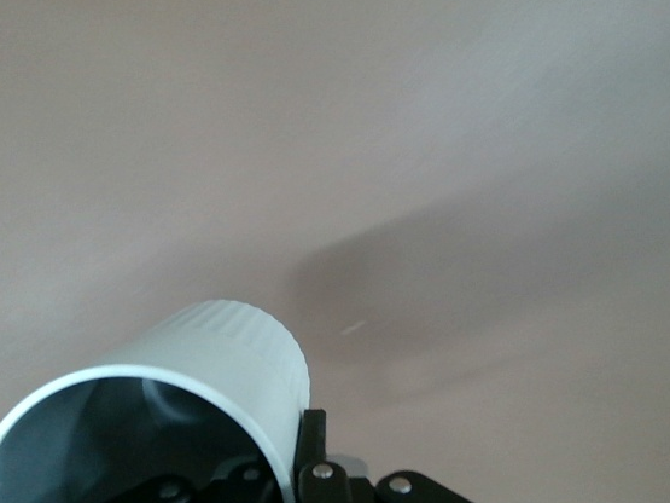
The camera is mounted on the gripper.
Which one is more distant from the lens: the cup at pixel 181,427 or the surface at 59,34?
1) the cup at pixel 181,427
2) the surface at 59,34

2

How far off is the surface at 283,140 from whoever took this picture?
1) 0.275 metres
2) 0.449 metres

1

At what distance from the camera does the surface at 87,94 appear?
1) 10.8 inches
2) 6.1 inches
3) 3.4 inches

1

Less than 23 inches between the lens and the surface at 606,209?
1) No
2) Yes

2

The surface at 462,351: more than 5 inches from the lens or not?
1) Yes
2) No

1

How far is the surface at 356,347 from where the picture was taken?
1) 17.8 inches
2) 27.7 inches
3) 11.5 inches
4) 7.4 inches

3

